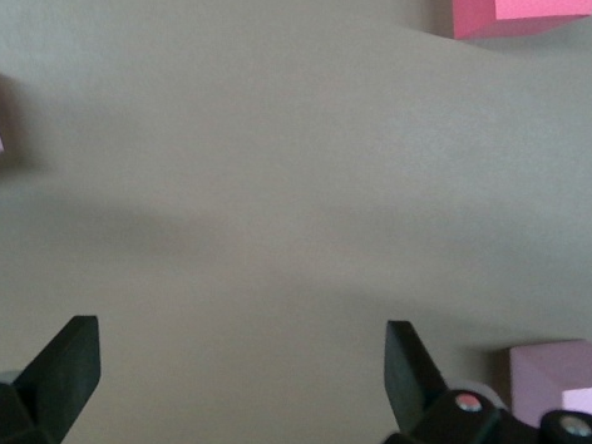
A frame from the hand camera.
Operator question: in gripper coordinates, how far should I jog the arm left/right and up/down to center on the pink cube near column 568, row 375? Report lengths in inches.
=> 8.0 in right and 3.6 in down
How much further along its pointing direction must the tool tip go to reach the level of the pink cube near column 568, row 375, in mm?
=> 144 mm
